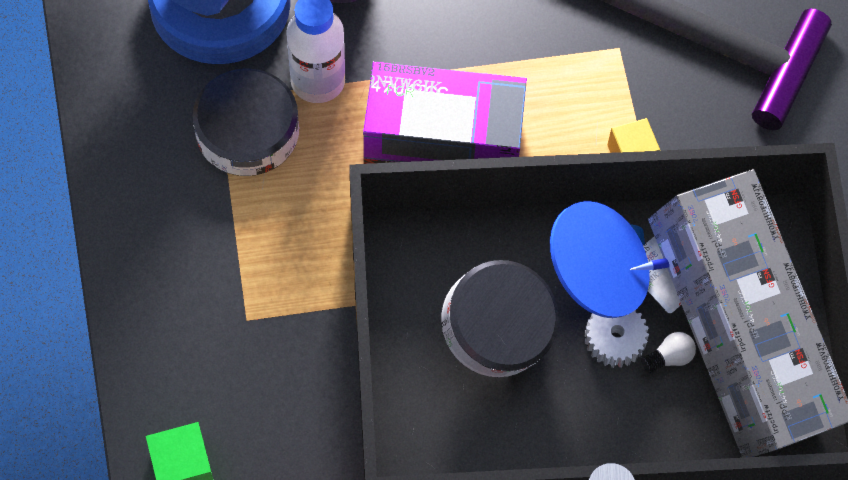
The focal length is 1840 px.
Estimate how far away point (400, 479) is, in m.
1.321
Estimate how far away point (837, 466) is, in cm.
134.0
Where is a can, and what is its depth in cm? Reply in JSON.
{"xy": [246, 122], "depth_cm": 148.3}
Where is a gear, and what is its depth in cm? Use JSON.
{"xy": [613, 345], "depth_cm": 142.7}
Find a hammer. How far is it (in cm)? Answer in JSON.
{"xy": [746, 49], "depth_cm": 153.6}
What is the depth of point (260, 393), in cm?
142.5
